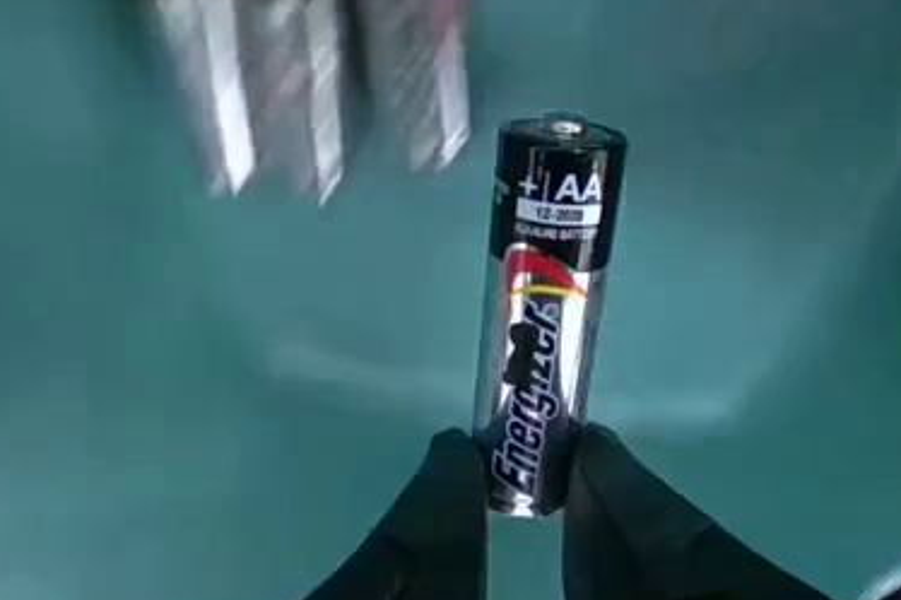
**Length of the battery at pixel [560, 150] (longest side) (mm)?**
~48 millimetres

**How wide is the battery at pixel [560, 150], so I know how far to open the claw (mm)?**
~13 millimetres

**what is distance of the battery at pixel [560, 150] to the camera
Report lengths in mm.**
~83 millimetres

